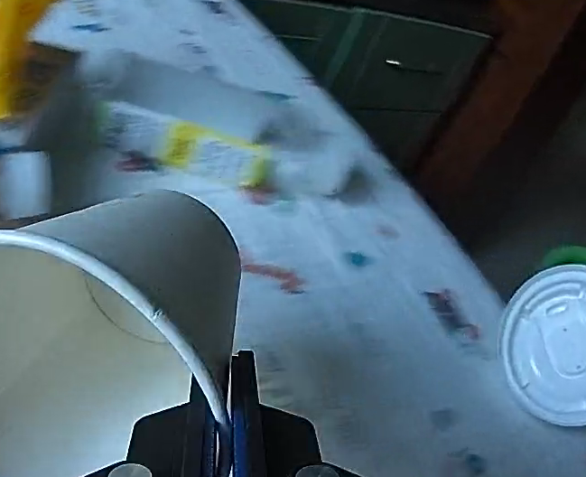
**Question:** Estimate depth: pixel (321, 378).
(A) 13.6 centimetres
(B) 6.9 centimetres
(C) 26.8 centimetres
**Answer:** (C)

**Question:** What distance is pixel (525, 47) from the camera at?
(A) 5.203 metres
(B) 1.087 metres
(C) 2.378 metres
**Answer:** (B)

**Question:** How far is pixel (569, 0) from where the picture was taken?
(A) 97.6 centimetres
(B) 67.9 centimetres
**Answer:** (A)

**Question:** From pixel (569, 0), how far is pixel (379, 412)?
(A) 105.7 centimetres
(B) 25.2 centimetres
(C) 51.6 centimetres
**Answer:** (A)

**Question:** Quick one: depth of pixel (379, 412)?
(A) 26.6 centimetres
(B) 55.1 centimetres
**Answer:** (A)

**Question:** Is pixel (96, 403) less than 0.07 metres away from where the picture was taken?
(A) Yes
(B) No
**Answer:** (B)

